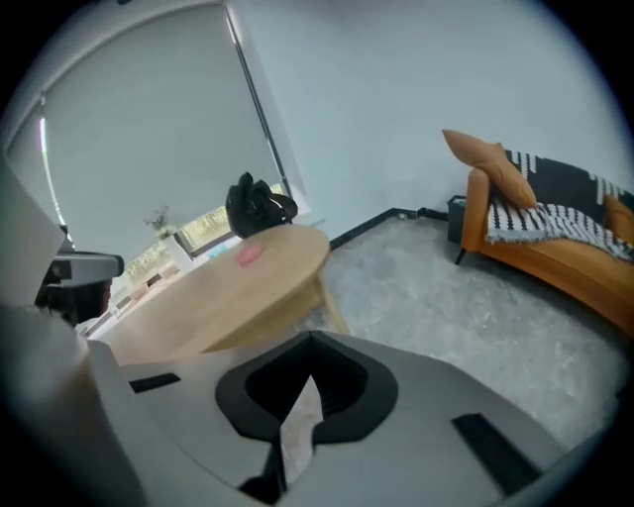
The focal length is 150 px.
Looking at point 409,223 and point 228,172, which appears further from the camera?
point 409,223

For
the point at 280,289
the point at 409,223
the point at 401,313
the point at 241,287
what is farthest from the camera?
the point at 409,223

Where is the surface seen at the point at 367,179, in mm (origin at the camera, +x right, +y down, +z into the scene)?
(450, -657, 1155)

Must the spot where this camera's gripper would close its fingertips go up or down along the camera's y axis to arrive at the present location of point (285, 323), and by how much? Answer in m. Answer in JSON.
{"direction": "down", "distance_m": 0.105}

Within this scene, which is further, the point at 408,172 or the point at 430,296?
the point at 408,172

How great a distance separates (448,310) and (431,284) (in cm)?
17.5

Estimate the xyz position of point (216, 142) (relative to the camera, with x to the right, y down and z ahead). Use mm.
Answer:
(-645, -757, 738)

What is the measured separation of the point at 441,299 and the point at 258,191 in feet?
3.528

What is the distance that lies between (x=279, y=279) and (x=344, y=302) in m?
0.566

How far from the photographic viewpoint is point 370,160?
1.105 m

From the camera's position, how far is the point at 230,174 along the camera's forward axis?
0.871 m

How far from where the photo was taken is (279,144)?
86.7 centimetres

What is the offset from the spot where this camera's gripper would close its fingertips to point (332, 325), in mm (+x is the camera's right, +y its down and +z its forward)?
(96, 283, 583)

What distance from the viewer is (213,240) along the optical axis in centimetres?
101.3

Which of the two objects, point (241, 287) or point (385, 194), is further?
point (385, 194)

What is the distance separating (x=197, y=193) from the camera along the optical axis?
2.625 feet

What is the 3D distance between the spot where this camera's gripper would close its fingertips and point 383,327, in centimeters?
62.8

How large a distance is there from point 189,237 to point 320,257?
3.833 feet

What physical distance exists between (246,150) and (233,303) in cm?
106.5

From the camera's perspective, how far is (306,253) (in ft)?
1.182

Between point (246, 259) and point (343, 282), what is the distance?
0.630 meters

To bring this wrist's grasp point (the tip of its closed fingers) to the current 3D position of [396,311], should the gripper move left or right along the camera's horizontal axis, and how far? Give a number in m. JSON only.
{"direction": "right", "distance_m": 0.394}

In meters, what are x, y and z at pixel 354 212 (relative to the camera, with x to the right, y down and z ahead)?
(0.336, -0.373, 1.209)

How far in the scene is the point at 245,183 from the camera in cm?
71.9

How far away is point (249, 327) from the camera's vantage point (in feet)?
0.797

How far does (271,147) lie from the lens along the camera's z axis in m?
0.932

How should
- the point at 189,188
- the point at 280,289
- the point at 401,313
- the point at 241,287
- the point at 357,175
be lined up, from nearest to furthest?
the point at 280,289, the point at 241,287, the point at 401,313, the point at 189,188, the point at 357,175
